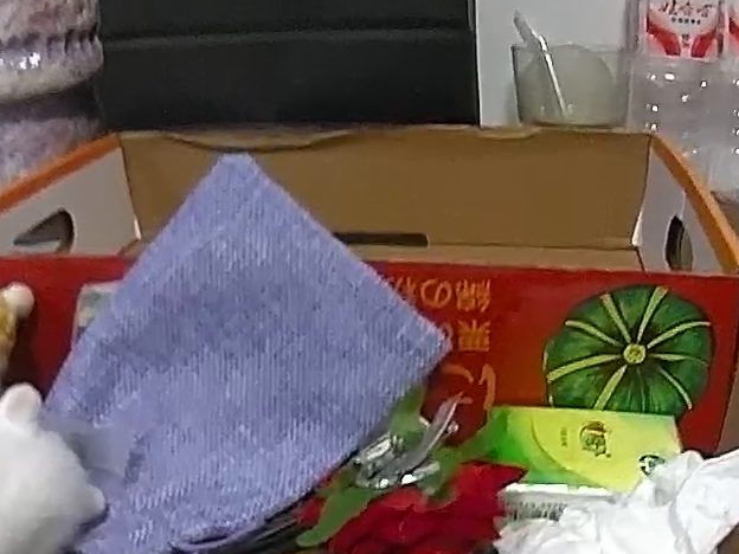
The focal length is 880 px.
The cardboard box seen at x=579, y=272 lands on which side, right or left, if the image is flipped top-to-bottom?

right

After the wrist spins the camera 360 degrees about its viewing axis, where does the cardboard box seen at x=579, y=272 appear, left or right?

right

